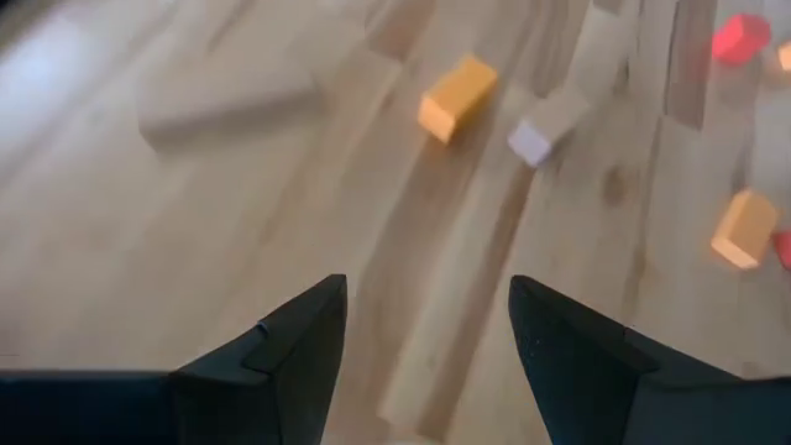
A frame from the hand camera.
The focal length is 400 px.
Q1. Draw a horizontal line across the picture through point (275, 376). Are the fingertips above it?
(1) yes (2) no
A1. (1)

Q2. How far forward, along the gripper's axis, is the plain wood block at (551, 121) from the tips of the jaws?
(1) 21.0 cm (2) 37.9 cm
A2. (1)

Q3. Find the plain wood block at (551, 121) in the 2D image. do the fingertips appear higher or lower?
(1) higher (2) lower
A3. (2)

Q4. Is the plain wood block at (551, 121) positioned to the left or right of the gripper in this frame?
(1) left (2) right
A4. (2)

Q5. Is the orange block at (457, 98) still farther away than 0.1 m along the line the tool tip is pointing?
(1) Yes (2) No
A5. (1)

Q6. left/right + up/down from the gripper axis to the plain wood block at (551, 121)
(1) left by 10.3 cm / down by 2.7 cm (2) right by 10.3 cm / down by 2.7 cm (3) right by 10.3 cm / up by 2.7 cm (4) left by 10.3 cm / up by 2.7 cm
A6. (3)

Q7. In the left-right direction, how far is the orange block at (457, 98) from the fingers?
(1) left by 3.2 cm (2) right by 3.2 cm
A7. (2)

